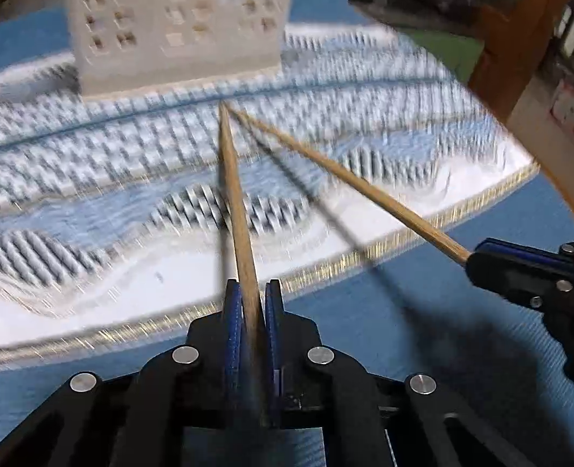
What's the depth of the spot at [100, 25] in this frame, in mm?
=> 179 millimeters.
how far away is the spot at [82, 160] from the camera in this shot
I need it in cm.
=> 19.5 centimeters.
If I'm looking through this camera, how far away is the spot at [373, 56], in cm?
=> 36.6 centimeters.
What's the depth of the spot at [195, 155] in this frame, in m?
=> 0.218 meters.
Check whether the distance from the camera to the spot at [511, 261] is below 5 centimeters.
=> No.
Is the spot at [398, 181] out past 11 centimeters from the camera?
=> Yes.
